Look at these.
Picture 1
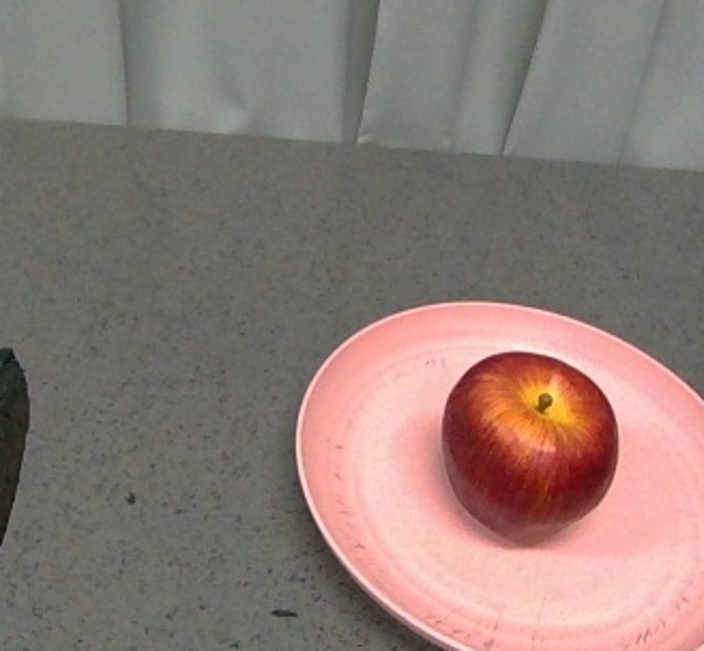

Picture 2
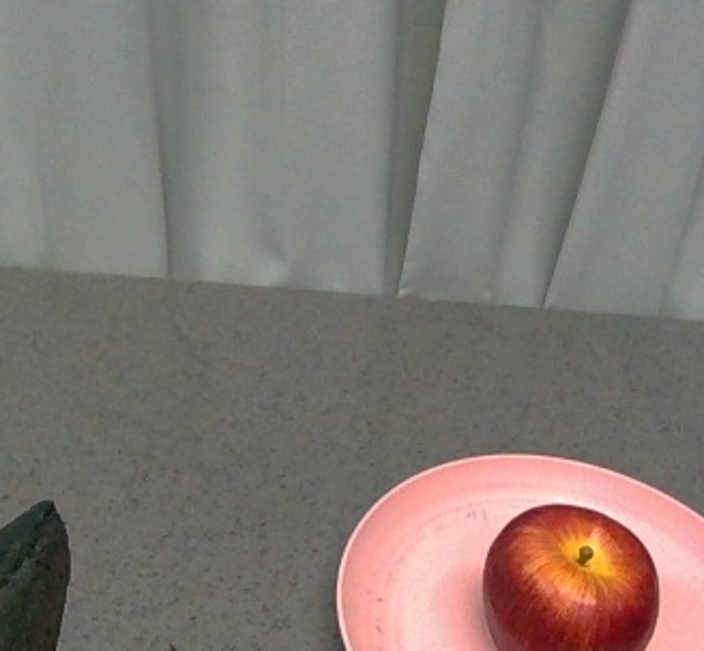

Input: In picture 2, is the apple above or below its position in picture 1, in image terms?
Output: Below.
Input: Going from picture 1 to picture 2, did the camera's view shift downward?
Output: No.
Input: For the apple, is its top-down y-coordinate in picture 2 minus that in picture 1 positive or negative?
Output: Positive.
